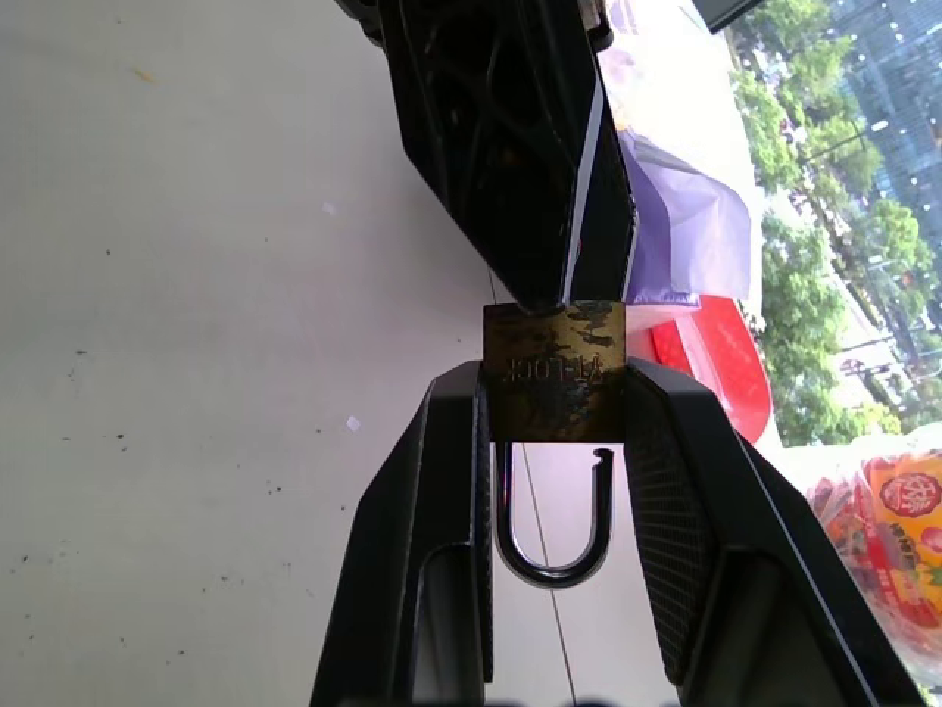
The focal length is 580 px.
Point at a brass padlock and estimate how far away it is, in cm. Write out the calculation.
Position in the image: (554, 367)
Edges: (484, 372), (624, 372)
Apparent size = 624 - 484 = 140 px
Physical size ≈ 2.2 cm
Depth = focal length × physical size / apparent size = 580 × 2.2 / 140 = 9.1 cm
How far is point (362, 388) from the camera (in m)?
0.237
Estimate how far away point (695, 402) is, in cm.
7.6
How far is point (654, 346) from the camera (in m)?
0.430
